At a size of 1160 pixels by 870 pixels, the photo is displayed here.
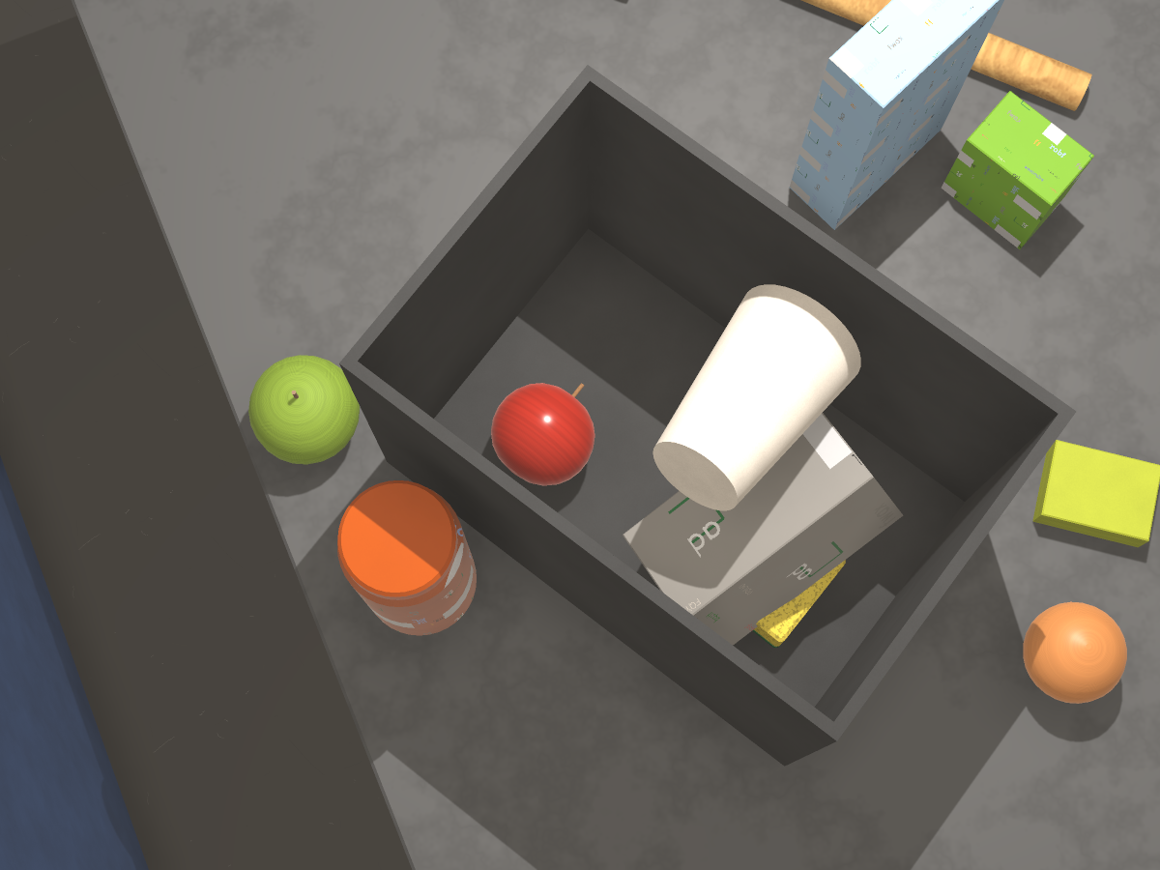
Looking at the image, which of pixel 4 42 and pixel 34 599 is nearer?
pixel 34 599

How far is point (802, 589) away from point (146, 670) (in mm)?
835

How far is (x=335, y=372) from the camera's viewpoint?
3.437 feet

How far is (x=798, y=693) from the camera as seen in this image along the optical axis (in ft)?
3.44

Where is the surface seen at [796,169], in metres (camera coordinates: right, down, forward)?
(0.133, -0.163, 1.093)

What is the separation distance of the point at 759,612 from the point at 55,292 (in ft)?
3.22

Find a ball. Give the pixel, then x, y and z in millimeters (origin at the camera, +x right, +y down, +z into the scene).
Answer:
(1074, 652), at (278, 123, 998)

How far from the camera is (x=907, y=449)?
1064 millimetres

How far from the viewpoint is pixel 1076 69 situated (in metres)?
1.12

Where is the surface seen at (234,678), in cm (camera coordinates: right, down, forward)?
(-32.2, 22.6, 165.2)

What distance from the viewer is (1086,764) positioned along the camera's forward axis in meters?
1.04

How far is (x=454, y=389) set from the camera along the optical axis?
3.555 ft

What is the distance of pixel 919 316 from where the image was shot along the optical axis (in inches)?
34.50

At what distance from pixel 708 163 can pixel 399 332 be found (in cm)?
17.7

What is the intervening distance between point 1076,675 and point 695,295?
0.32m

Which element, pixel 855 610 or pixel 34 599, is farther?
pixel 34 599

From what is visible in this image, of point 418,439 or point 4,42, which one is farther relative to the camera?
point 4,42

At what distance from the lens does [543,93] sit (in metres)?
1.14
